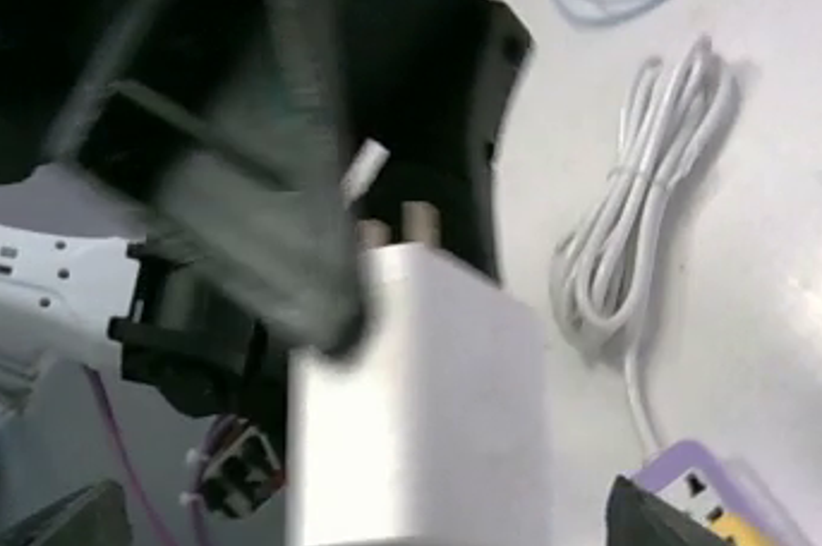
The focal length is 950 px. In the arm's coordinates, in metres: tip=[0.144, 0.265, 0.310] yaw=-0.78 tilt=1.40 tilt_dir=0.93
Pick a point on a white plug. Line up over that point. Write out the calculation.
White plug: at (420, 453)
Where the gripper would land: (417, 527)
Gap right in the picture ~ 0.004 m
Gap up in the picture ~ 0.012 m
Picture right, in the arm's axes = (cos(yaw), sin(yaw)) = (cos(-0.78), sin(-0.78)) = (0.711, -0.703)
Picture up, in the arm's axes = (-sin(yaw), cos(yaw)) = (0.703, 0.711)
Move = gap right * picture right + gap up * picture up = 0.004 * (0.711, -0.703) + 0.012 * (0.703, 0.711) = (0.011, 0.006) m
New position = tip + move = (0.144, 0.265) + (0.011, 0.006) = (0.155, 0.271) m
Distance to move = sqrt(0.011**2 + 0.006**2) = 0.013 m
Lined up before moving (within 0.02 m)? 0.013 < 0.02, so yes
